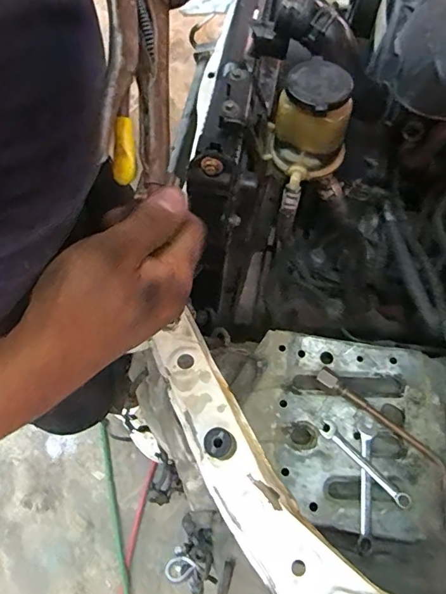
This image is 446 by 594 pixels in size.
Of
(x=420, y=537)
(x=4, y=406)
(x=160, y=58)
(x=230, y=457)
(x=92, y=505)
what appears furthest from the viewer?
(x=92, y=505)

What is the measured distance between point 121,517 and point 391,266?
842mm

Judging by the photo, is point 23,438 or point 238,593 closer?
point 238,593

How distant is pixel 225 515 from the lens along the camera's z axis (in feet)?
1.10

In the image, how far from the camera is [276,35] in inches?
21.39

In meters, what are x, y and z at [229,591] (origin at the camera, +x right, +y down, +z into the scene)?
(0.006, 0.299, 0.465)

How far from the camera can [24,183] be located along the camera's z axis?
31.2 centimetres

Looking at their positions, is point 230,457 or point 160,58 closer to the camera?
point 160,58

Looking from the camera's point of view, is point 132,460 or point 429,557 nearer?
point 429,557

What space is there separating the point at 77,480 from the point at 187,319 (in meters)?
0.88

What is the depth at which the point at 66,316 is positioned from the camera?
0.24 metres

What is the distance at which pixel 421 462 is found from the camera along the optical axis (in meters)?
0.54

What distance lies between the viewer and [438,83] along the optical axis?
46.3cm

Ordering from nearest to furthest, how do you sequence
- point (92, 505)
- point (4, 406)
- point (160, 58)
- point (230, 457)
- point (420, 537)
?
point (4, 406) < point (160, 58) < point (230, 457) < point (420, 537) < point (92, 505)

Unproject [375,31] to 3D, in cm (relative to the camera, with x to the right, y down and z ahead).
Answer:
(20.3, -35.2, 60.8)

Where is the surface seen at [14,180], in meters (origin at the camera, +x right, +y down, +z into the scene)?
(-0.138, -0.078, 0.304)

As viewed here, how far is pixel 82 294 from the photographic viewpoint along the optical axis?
0.24 m

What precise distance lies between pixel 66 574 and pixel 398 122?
112.7cm

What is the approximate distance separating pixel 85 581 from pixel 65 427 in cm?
49.5

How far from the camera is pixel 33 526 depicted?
107.3 centimetres

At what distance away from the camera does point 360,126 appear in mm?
622

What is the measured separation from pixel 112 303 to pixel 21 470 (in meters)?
1.06

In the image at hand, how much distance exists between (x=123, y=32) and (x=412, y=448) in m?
0.52
